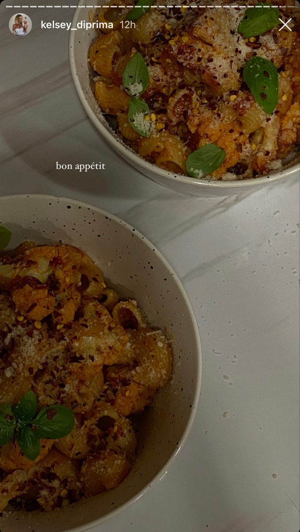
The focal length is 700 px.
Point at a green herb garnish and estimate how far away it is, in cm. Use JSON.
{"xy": [135, 91], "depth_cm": 46.8}
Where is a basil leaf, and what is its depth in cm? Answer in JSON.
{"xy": [262, 82], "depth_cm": 46.0}
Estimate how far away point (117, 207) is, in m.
0.537
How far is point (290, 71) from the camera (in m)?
0.486
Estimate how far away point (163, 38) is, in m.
0.480
